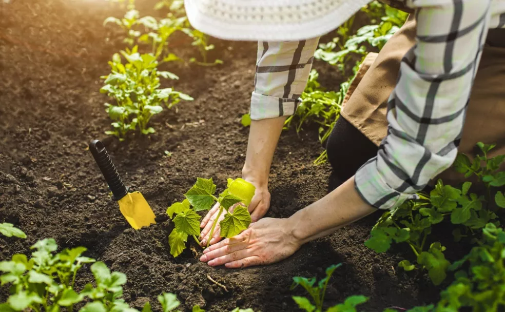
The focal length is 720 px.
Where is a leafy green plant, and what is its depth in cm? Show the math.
Location: (137, 93)
Edge pixels: (123, 139), (137, 46)
Size in the image = sqrt((137 - 123)^2 + (139 - 46)^2) = 94 px
Actual size: about 21.6 cm
Distance from the camera = focal length * actual size / size in the image = 720 * 21.6 / 94 = 165.4 cm
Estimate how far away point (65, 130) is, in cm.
168.4
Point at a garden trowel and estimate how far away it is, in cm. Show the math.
Location: (121, 192)
Edge pixels: (91, 142), (147, 226)
Size in the image = sqrt((147 - 91)^2 + (226 - 142)^2) = 101 px
Actual size: about 20.0 cm
Distance from the camera = focal length * actual size / size in the image = 720 * 20.0 / 101 = 142.6 cm
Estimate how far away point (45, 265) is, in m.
1.131
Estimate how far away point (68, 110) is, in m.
1.732
